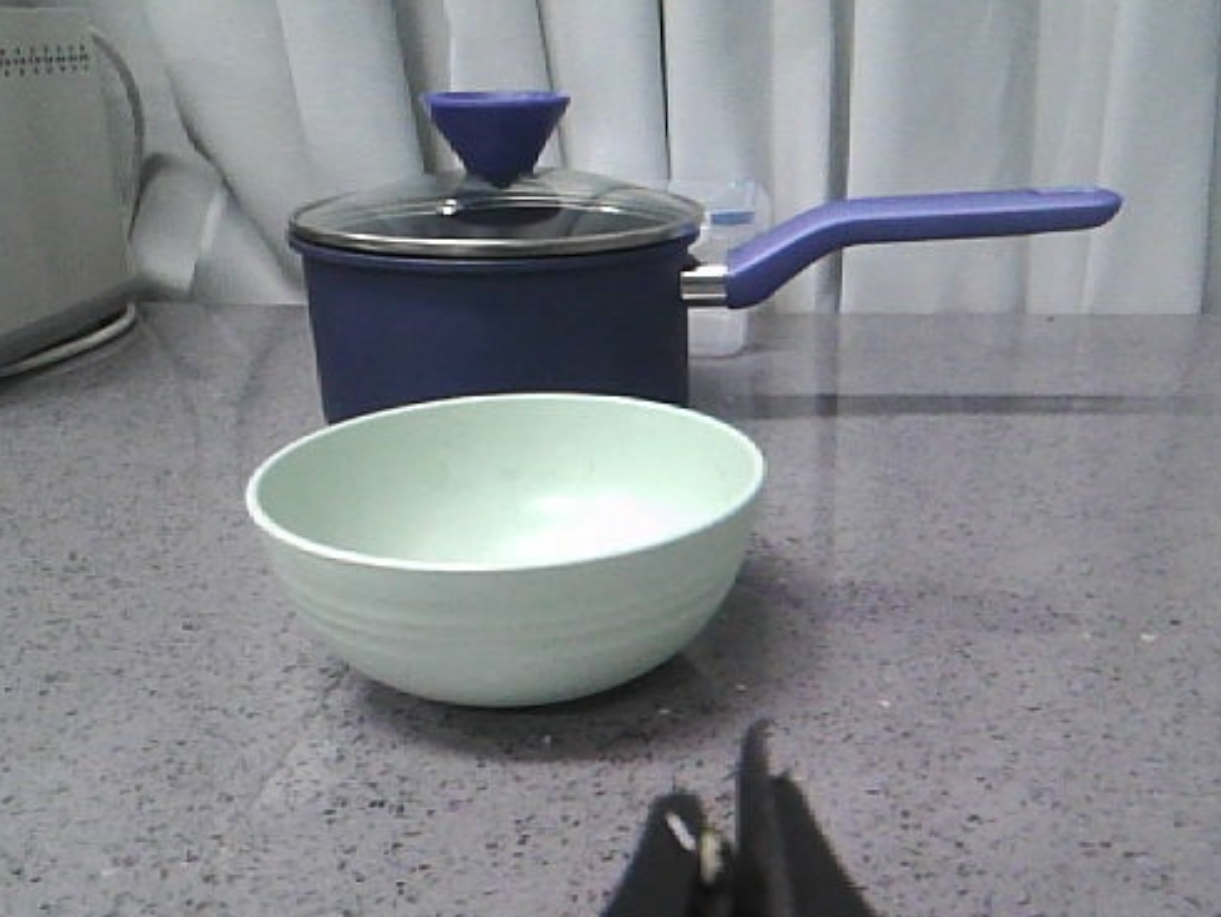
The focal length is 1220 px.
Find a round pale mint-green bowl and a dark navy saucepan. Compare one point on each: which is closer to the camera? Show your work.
Round pale mint-green bowl: at (504, 541), depth ≈ 38.7 cm
Dark navy saucepan: at (494, 305), depth ≈ 44.8 cm
Compare the depths: 38.7 < 44.8
Closer to the camera: round pale mint-green bowl
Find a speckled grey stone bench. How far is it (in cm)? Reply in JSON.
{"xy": [1167, 626], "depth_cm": 36.4}
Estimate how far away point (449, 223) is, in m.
0.461
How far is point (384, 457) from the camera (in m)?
0.369
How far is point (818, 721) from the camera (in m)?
0.315
